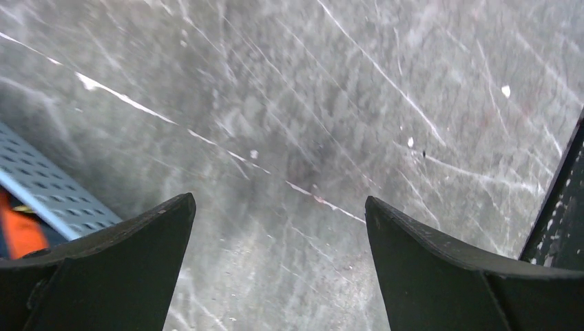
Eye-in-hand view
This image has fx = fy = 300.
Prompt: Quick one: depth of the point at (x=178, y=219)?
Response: 12.9 cm

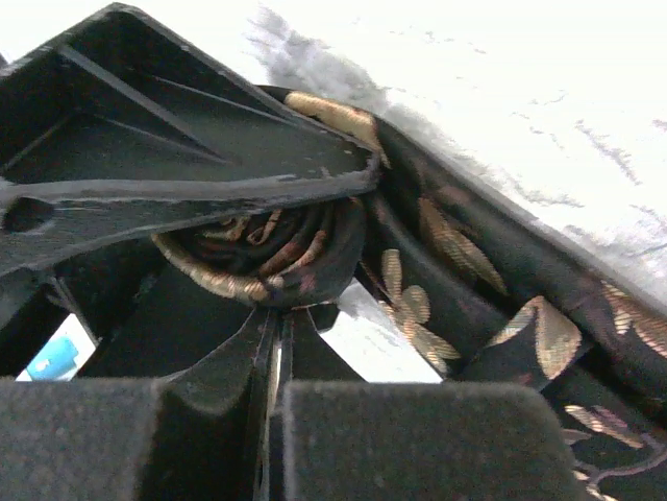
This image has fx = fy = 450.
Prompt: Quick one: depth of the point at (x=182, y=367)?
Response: 15.7 cm

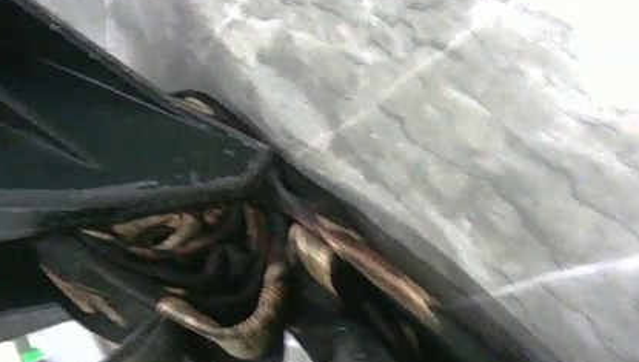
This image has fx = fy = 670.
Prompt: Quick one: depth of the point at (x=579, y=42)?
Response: 8.8 cm

